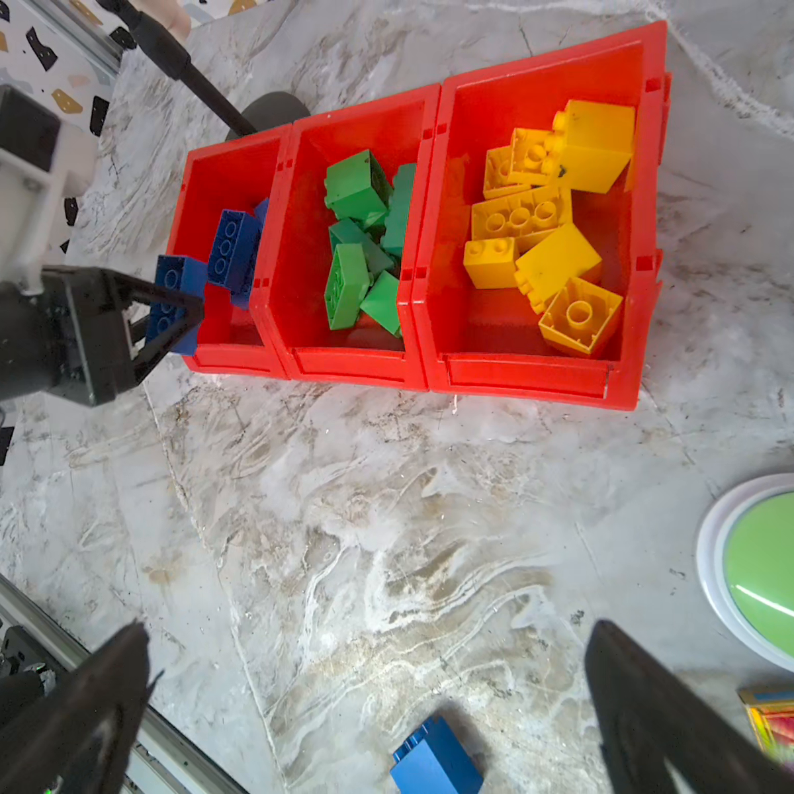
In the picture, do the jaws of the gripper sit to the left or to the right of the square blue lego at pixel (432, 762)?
Left
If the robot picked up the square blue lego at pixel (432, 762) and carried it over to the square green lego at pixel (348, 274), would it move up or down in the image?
Up
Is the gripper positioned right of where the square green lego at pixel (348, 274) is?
Yes
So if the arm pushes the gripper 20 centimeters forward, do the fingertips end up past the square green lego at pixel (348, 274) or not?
No
